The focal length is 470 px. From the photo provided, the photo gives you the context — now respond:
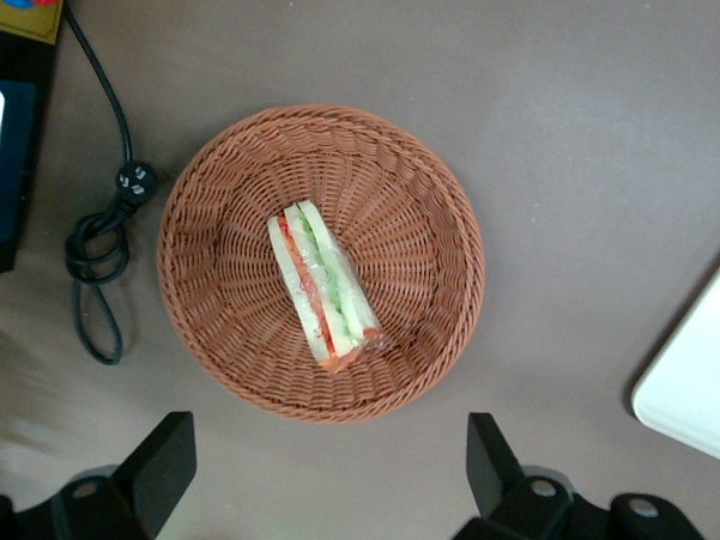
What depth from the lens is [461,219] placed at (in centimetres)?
38.6

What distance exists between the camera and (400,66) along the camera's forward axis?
409 millimetres

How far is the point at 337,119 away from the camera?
37.2cm

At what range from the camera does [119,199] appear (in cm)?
45.0

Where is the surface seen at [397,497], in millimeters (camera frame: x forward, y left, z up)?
(538, -44, -265)

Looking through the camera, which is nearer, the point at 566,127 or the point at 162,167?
the point at 566,127

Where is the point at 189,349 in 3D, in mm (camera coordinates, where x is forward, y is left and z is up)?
(445, 162, -75)

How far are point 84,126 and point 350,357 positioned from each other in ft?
1.126

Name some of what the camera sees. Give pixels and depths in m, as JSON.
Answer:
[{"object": "tray", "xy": [702, 378], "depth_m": 0.460}]

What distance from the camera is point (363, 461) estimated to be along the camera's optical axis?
1.731 feet

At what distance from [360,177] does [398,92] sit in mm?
83

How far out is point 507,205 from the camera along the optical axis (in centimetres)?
43.4

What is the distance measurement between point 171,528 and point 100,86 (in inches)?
20.24

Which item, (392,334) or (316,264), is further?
(392,334)

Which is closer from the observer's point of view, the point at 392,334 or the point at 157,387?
the point at 392,334

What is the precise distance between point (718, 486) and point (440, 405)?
31.7 cm

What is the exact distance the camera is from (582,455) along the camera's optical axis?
501 mm

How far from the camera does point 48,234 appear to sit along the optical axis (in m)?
0.484
